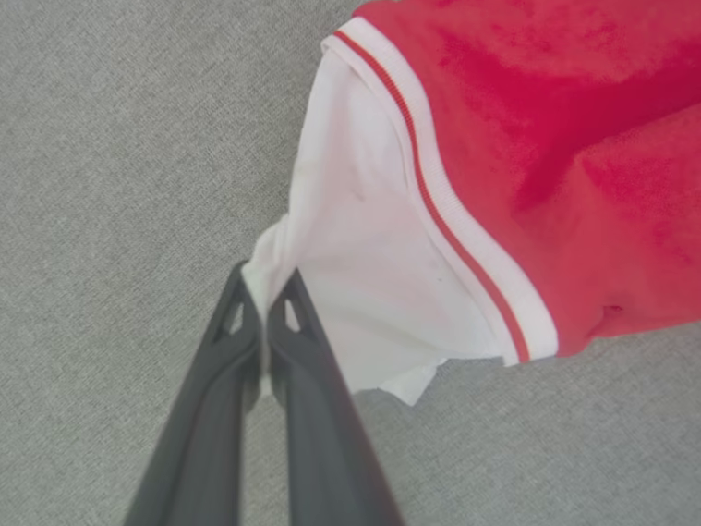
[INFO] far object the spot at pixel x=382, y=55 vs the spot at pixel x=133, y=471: The spot at pixel x=133, y=471.
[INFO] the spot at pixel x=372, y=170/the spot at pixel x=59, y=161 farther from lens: The spot at pixel x=59, y=161.
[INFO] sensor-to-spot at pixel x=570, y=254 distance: 173 mm.
